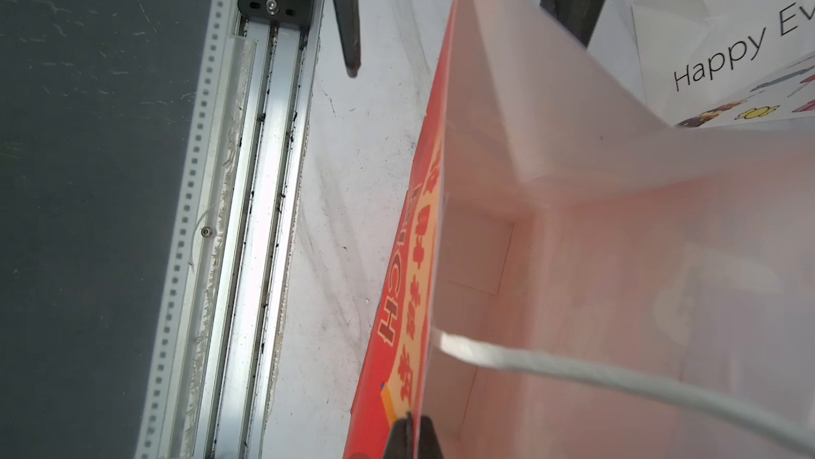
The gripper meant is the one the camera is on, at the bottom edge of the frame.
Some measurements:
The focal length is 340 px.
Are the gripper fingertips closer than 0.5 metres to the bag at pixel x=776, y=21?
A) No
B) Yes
B
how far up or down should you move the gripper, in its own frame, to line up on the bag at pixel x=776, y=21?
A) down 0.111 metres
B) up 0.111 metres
B
